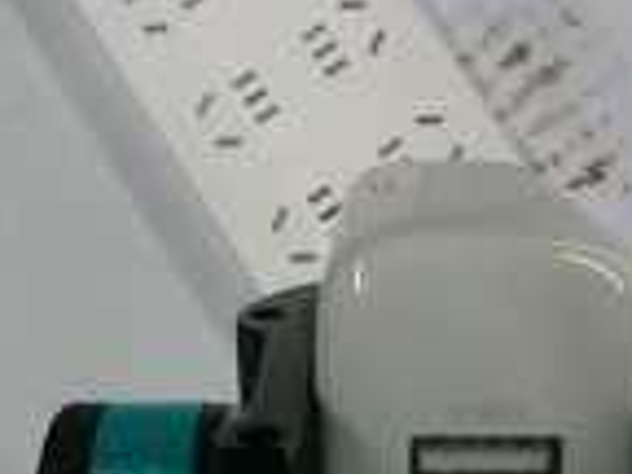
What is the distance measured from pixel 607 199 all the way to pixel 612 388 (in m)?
0.233

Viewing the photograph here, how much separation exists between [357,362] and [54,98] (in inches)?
10.44

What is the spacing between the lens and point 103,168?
32.5cm

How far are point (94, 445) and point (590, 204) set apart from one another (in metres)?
0.248

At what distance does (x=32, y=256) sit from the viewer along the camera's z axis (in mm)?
327

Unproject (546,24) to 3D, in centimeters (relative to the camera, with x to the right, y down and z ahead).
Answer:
(7.5, -6.9, 31.3)

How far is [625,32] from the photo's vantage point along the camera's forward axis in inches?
12.18

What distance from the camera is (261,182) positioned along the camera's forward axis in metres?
0.292

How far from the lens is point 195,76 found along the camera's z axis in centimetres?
29.5

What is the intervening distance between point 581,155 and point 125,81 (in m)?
0.146

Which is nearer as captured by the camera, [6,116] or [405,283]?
[405,283]

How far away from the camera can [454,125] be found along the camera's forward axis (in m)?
0.286

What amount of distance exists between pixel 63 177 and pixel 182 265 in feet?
0.164

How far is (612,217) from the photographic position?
0.306 metres

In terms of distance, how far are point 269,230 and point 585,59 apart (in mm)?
117

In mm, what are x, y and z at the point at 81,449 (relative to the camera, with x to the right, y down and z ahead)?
(-21, 19, 85)

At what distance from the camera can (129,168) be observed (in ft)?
1.065

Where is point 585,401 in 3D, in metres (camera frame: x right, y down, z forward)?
(0.025, 0.015, 0.085)

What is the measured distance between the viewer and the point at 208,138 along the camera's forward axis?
0.294 meters
